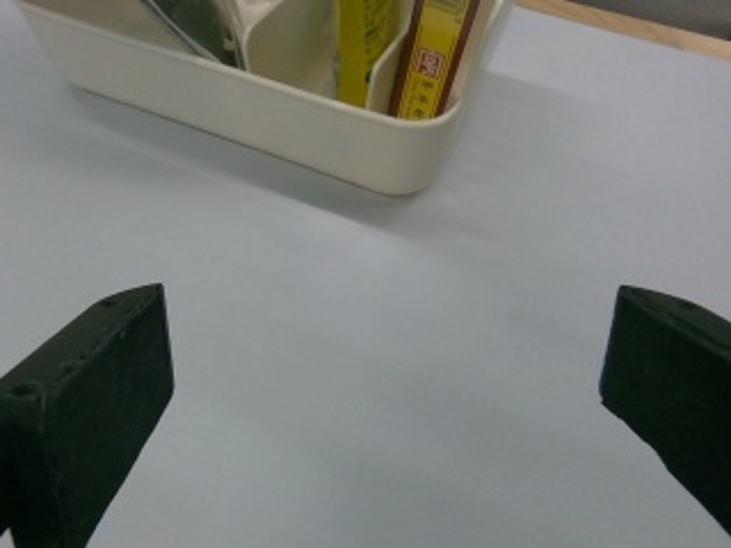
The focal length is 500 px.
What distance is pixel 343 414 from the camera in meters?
0.173

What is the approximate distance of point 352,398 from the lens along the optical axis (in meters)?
0.176

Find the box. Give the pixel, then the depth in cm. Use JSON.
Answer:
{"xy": [435, 58], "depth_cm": 20.0}

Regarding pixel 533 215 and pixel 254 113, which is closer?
pixel 254 113

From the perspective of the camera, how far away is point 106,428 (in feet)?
0.224

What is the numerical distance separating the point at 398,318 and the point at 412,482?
0.202 feet

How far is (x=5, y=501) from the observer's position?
56 mm

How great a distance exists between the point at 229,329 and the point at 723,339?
0.154 metres

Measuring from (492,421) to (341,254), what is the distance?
89 millimetres

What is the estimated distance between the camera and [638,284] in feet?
0.710

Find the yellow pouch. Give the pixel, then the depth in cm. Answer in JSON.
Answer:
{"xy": [368, 44], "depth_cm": 18.8}

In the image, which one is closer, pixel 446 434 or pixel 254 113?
pixel 446 434

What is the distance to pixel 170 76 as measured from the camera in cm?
21.4

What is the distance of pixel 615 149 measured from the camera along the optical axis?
0.267m

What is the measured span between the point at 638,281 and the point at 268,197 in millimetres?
167

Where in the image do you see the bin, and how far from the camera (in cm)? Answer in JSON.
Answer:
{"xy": [256, 108], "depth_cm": 20.8}

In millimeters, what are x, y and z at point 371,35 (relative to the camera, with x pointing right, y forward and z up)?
(2, 186, 90)

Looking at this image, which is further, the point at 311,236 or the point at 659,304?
the point at 311,236

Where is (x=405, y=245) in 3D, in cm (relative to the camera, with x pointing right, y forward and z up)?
(1.7, 21.8, 1.2)

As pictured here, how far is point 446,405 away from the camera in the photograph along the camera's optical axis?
0.585 feet
